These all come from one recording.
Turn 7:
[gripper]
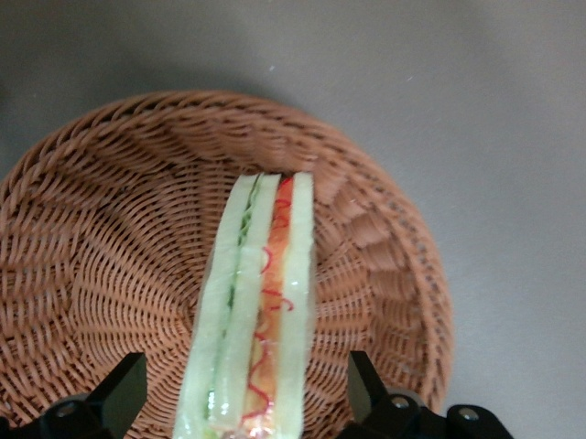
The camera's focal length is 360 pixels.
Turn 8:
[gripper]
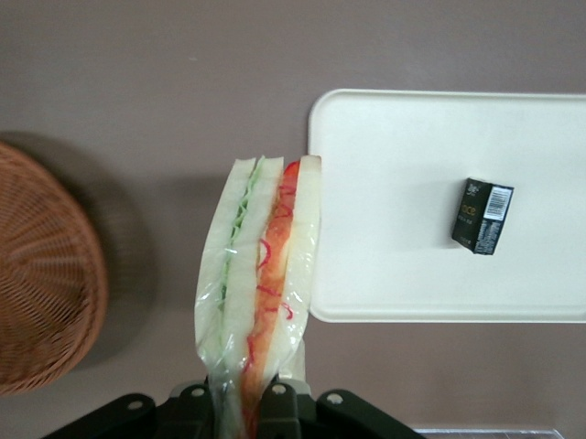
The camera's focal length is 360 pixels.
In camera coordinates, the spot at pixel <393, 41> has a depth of 365 mm.
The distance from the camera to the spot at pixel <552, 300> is 437 mm.
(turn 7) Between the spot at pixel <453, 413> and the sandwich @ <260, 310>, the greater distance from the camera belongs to the sandwich @ <260, 310>.
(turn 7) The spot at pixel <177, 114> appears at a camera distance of 190 mm.
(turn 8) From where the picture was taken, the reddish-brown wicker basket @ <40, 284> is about 406 mm away.
